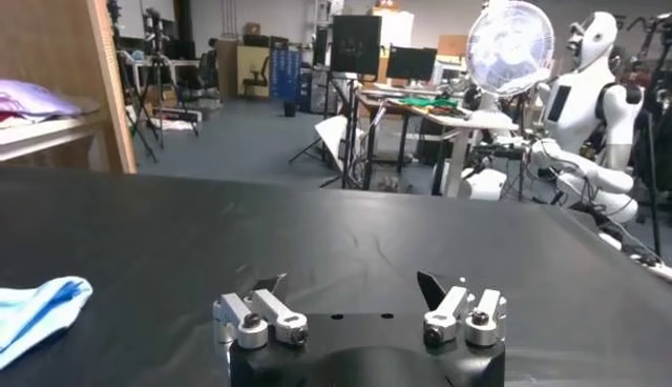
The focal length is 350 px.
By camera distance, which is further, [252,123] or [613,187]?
[252,123]

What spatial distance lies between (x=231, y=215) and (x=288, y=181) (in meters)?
2.37

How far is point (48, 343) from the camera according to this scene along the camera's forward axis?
0.862 ft

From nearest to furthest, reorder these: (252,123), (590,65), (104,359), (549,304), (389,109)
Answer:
(104,359) → (549,304) → (590,65) → (389,109) → (252,123)

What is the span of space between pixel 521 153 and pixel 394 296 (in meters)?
1.24

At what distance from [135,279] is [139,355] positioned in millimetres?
104

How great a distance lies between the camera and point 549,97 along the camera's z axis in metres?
1.66

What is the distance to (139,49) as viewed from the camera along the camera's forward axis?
13.934 ft

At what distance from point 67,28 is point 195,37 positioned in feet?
20.60

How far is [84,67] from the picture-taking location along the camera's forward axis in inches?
50.00

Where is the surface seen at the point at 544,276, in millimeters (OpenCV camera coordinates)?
(240, 92, 404)

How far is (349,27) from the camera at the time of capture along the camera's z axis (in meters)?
1.99

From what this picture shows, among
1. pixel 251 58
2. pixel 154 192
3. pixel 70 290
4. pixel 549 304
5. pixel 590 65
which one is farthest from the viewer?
pixel 251 58

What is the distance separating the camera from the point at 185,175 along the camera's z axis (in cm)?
280.2

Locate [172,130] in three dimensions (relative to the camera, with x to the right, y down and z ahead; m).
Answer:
(-1.967, -0.787, 4.092)

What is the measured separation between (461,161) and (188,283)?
146.5 centimetres

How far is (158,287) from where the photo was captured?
1.093 ft

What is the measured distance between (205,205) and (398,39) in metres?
6.08

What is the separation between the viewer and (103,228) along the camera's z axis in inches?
16.81

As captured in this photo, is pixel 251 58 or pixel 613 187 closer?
pixel 613 187

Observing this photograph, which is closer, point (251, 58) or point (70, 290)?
point (70, 290)

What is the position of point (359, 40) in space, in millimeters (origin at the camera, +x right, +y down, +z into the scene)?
(116, -894, 1977)

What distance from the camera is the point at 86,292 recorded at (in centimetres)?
30.2
